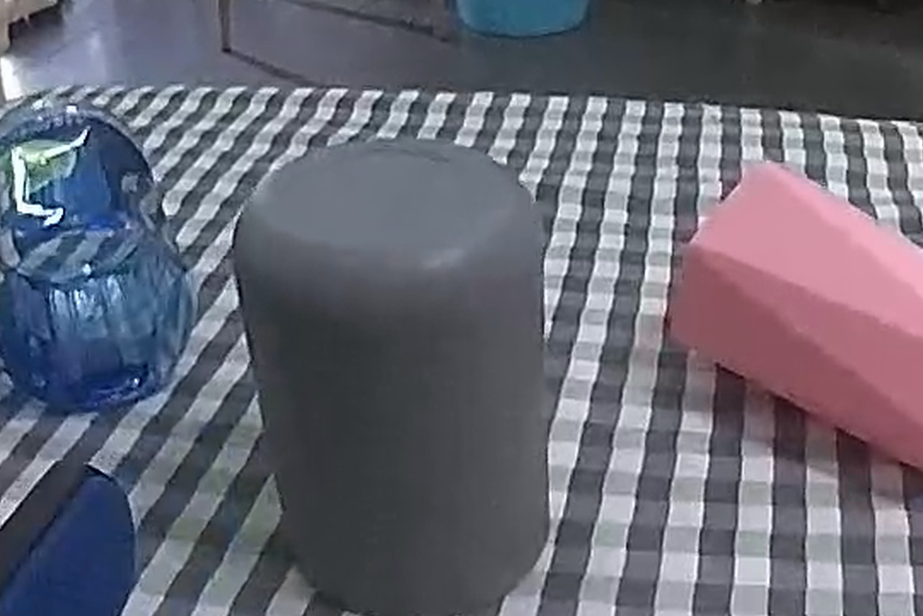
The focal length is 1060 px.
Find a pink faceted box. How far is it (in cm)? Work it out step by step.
Location: (797, 294)
Edges: (802, 407), (896, 235)
Apparent size = √((896 - 802)² + (407 - 235)²) = 196 px
Physical size ≈ 5.7 cm
Depth = focal length × physical size / apparent size = 1060 × 5.7 / 196 = 30.8 cm
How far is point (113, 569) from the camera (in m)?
0.098
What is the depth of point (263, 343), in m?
0.222
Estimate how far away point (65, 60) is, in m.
2.125
